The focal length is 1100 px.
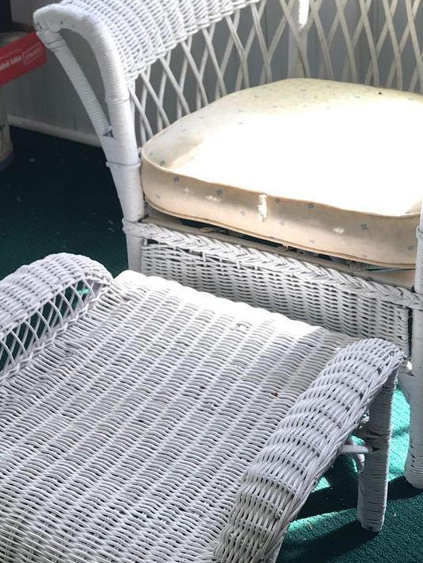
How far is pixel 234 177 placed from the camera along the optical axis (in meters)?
1.62

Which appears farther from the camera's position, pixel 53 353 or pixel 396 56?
pixel 396 56

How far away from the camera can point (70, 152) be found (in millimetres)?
2761

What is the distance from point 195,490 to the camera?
1301mm

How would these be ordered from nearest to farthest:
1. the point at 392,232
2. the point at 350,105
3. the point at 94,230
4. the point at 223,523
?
the point at 223,523, the point at 392,232, the point at 350,105, the point at 94,230

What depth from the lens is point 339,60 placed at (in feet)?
7.34

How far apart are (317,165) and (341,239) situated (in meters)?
0.15

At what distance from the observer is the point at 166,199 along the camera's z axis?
1680mm

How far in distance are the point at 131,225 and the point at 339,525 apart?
0.56 metres

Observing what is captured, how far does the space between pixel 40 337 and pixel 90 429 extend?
0.23 m

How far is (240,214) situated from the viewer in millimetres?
1613

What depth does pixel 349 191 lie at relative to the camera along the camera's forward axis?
61.0 inches

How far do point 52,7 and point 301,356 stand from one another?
2.04 feet

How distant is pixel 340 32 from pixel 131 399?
1068 millimetres

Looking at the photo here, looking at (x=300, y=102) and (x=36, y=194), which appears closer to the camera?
(x=300, y=102)

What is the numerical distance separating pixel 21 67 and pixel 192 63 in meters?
0.77

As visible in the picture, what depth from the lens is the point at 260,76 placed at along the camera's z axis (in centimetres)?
236

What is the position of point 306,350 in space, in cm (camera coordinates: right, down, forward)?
(13, 9, 150)

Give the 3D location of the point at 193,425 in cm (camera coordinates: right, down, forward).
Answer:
(-2, 18, 140)

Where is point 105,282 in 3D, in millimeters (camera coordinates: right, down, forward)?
(-159, 1, 1659)

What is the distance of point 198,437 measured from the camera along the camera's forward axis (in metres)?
1.38

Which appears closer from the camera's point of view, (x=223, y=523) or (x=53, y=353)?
(x=223, y=523)

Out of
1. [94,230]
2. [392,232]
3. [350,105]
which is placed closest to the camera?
[392,232]
